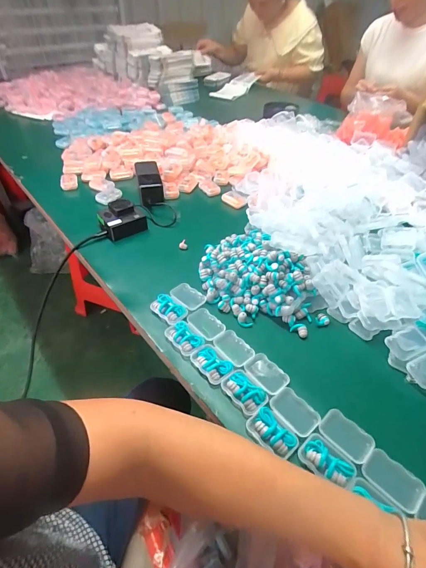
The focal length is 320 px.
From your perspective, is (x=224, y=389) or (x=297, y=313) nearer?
(x=224, y=389)

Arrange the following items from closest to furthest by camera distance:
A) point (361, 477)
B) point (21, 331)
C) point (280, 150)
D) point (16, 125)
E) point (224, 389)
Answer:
point (361, 477), point (224, 389), point (280, 150), point (16, 125), point (21, 331)

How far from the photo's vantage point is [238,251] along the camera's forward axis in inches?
20.59

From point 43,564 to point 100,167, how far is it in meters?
0.775

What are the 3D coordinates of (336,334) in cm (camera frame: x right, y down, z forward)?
(18.7, 7.7, 47.7)

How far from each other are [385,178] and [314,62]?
984 mm

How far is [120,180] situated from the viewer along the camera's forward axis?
81.4 cm

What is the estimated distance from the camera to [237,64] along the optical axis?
1.549 metres

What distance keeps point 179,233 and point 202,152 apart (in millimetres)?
336

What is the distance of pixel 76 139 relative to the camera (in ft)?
3.093

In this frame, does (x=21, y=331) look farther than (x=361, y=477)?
Yes

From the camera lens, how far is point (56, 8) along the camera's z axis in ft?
6.121

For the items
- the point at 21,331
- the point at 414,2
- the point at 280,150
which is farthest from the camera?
the point at 21,331

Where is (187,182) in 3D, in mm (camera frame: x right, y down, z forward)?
(-63, -249, 776)

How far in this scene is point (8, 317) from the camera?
1.421m

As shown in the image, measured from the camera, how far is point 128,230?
625 millimetres

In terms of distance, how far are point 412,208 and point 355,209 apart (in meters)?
0.126

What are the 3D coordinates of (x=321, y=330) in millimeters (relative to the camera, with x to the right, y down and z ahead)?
(164, 71, 479)

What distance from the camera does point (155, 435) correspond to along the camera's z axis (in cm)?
24.4

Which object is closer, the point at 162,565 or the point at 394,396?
the point at 394,396

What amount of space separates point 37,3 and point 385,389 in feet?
9.064

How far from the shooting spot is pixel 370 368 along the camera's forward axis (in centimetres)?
44.4

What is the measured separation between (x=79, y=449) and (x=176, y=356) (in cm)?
22.8
